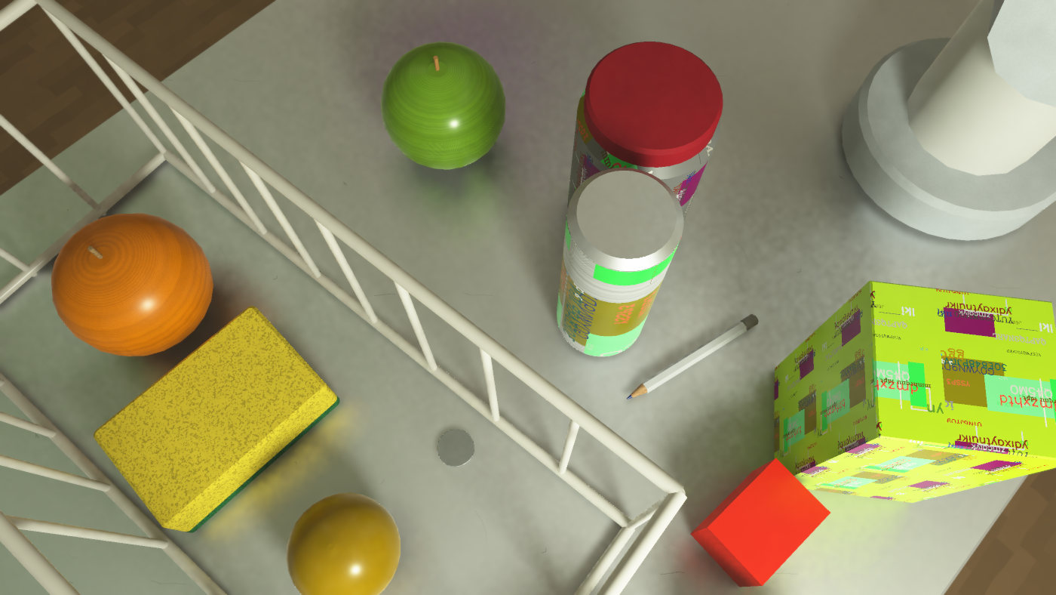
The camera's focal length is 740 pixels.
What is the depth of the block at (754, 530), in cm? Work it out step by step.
True span ≈ 6.0 cm
Opposite edges: (720, 566), (801, 483)
Span in pixels = √((801 - 720)² + (566 - 483)²) = 116 px
Depth = focal length · true span / span in pixels = 740 · 6.0 / 116 = 38.3 cm
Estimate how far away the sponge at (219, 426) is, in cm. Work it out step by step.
True span ≈ 7.5 cm
Opposite edges: (170, 370), (260, 473)
Span in pixels = √((260 - 170)² + (473 - 370)²) = 137 px
Depth = focal length · true span / span in pixels = 740 · 7.5 / 137 = 40.5 cm
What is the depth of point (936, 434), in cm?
29.7
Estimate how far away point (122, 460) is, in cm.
39.2
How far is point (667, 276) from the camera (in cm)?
46.9
